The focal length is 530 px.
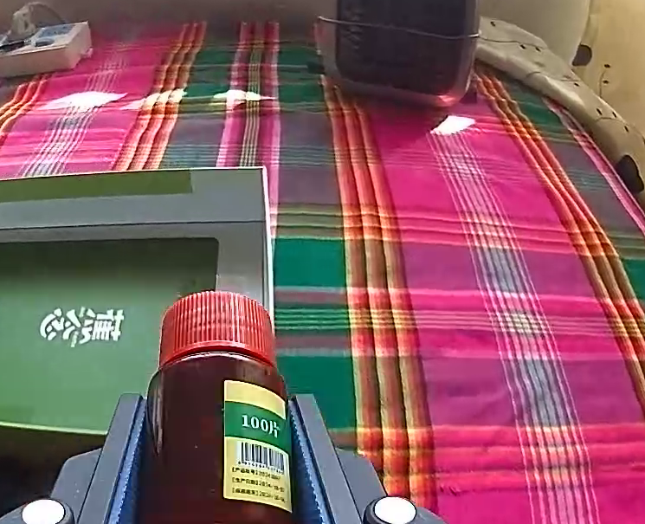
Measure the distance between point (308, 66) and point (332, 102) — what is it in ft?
0.248

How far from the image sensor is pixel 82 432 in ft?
0.497

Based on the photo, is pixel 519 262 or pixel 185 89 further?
pixel 185 89

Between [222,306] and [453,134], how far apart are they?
309 millimetres

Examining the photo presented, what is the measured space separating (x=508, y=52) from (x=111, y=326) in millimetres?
456

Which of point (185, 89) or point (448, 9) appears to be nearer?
point (448, 9)

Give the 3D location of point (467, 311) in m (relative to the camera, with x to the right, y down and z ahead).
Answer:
(0.071, 0.023, 0.254)

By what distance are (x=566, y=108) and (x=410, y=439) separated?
1.249ft

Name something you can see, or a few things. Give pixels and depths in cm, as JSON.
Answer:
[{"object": "brown pill bottle", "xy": [220, 450], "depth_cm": 9.0}]

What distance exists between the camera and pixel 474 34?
0.364 metres

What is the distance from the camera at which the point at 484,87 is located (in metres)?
0.457

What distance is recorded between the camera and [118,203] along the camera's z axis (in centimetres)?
26.6

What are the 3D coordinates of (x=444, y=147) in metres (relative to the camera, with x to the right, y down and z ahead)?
(0.089, -0.080, 0.368)

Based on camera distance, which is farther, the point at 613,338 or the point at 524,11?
the point at 524,11

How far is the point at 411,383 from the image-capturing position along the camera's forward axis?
8.77 inches

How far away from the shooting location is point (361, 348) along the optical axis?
0.233m

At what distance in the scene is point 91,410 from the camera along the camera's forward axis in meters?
0.195

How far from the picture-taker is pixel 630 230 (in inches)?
12.53
